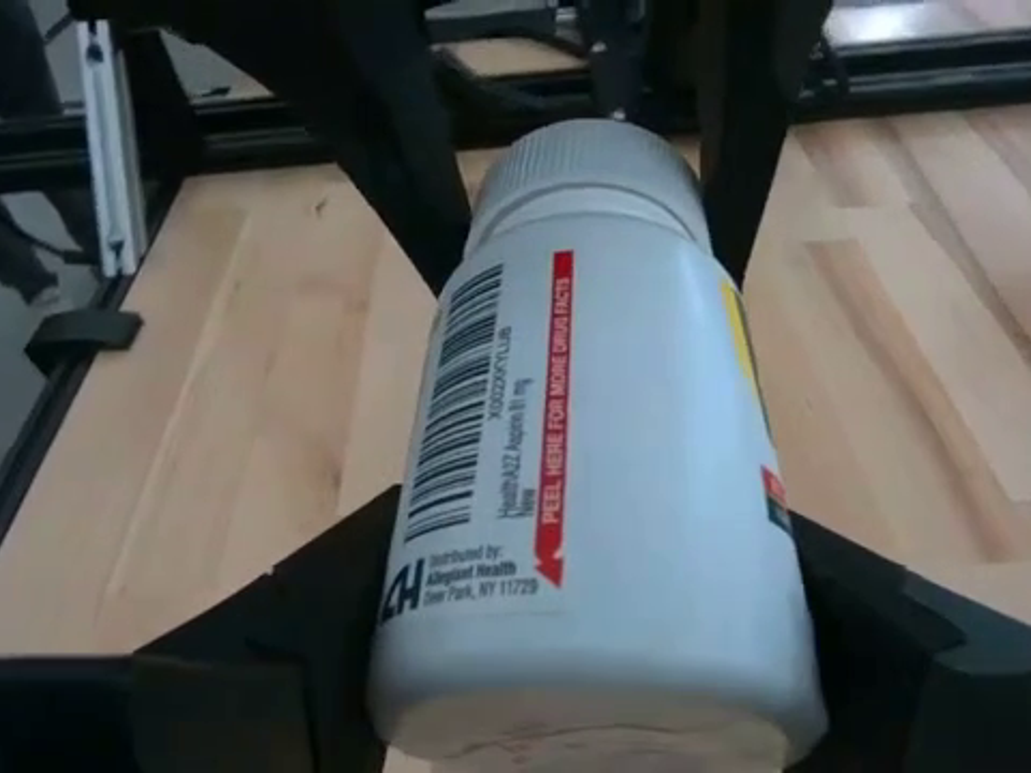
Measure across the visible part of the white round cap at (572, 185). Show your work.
True size ~ 3.5 cm
Opposite edges: (483, 186), (696, 184)
Size in the image = sqrt((696 - 483)**2 + (186 - 184)**2) = 213 px
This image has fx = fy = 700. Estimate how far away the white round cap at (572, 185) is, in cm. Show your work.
Distance = focal length * true size / size in the image = 700 * 3.5 / 213 = 11.5 cm
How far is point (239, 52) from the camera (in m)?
0.10
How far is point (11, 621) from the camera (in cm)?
27.8
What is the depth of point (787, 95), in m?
0.10
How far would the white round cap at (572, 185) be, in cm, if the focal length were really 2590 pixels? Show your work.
Distance = focal length * true size / size in the image = 2590 * 3.5 / 213 = 42.6 cm
